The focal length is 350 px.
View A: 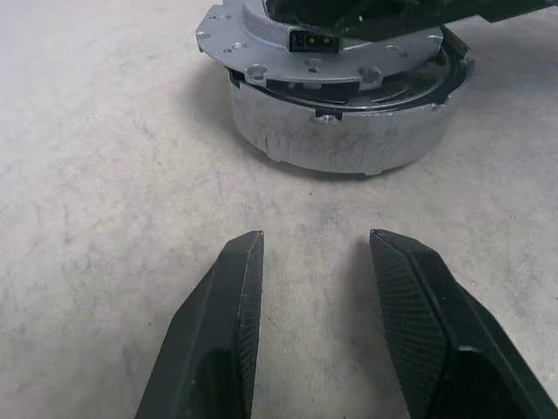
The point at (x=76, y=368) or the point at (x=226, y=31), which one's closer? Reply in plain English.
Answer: Between the point at (x=76, y=368) and the point at (x=226, y=31), the nearer to the camera turns out to be the point at (x=76, y=368).
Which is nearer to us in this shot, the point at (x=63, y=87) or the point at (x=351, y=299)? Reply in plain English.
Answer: Between the point at (x=63, y=87) and the point at (x=351, y=299), the one that comes first in depth is the point at (x=351, y=299).
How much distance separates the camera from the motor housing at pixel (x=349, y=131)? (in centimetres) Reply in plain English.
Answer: The distance from the camera to the motor housing at pixel (x=349, y=131) is 9.7 cm.
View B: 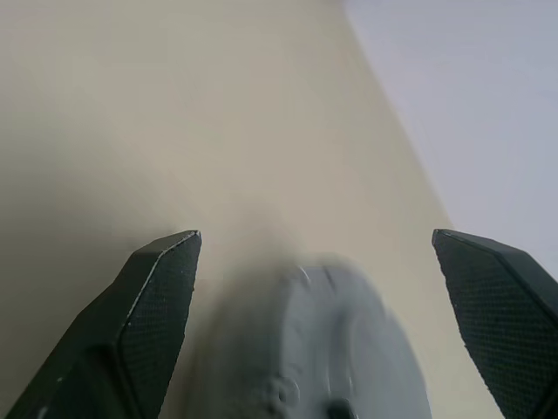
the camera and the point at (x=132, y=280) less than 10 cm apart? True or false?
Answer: true
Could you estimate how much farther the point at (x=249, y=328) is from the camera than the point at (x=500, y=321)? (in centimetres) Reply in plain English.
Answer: The point at (x=249, y=328) is farther from the camera than the point at (x=500, y=321) by 4.0 cm.
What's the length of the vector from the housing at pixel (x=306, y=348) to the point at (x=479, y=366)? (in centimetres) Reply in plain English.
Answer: The actual distance between the housing at pixel (x=306, y=348) and the point at (x=479, y=366) is close to 4.7 cm.
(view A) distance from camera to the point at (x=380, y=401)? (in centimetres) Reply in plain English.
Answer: The point at (x=380, y=401) appears at a camera distance of 7.5 cm.
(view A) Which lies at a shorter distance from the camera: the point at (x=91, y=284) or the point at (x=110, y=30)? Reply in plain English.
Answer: Of the point at (x=91, y=284) and the point at (x=110, y=30), the lower depth value goes to the point at (x=91, y=284).
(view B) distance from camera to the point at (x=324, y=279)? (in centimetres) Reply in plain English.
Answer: Seen from the camera, the point at (x=324, y=279) lies at a depth of 13.8 cm.
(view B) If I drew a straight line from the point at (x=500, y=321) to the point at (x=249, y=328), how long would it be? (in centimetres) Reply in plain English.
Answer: Between the point at (x=500, y=321) and the point at (x=249, y=328), the distance is 6.9 cm.
